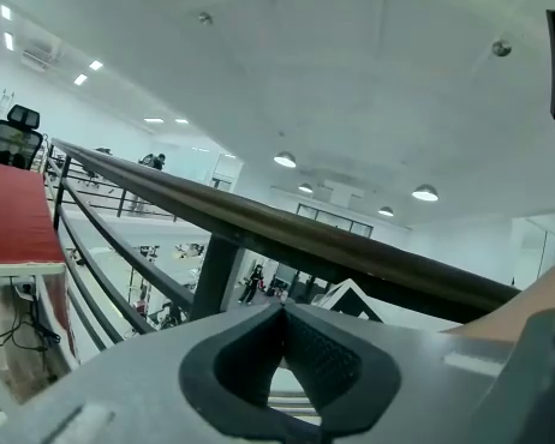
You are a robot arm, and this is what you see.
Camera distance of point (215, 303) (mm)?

289 millimeters

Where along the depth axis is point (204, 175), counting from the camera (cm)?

555.1 centimeters

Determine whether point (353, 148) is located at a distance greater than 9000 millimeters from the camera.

no

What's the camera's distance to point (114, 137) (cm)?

491.5 centimeters

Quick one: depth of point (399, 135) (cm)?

314.5 centimeters

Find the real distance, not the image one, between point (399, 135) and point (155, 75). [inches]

178.6 inches

